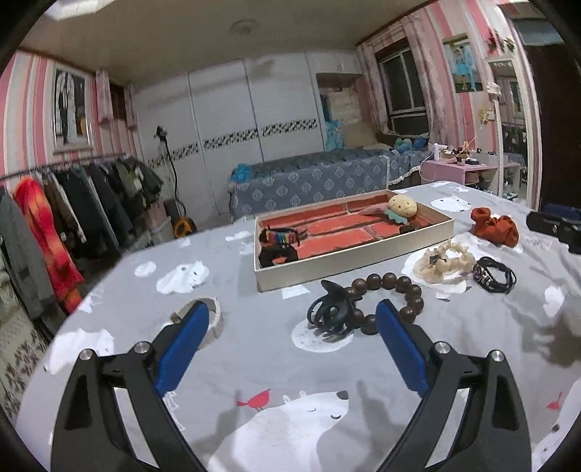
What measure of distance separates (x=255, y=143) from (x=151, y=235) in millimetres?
2056

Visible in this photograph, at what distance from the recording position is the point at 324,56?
2.821m

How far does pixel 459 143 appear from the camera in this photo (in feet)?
6.062

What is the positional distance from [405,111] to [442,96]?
1059mm

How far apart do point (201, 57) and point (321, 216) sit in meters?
3.646

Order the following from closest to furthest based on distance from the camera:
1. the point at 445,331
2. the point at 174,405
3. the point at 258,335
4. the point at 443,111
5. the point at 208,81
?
the point at 174,405 < the point at 445,331 < the point at 258,335 < the point at 443,111 < the point at 208,81

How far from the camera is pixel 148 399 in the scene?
0.041 m

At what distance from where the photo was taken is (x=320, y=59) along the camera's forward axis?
111.55 inches

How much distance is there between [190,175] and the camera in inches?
126.20

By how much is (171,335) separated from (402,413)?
0.162 m

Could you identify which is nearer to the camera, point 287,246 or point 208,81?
point 287,246

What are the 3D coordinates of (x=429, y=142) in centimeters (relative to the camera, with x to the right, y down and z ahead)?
(161.3, -112.3, 207.2)

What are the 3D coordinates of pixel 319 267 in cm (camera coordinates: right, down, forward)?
(3.9, 3.9, 29.5)

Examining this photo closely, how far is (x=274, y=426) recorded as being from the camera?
0.411 ft

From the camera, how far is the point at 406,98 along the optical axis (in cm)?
254.0

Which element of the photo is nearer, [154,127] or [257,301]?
[257,301]

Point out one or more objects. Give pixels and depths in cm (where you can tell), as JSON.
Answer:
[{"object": "brown bead bracelet", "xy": [394, 296]}, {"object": "white bangle", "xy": [214, 320]}, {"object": "rust-orange scrunchie", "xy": [496, 227]}, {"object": "black cord bracelet", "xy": [496, 278]}, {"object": "plush pineapple", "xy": [401, 206], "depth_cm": 39.7}, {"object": "shallow white tray", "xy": [349, 267], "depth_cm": 30.2}]

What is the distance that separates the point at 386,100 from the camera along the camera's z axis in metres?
2.916
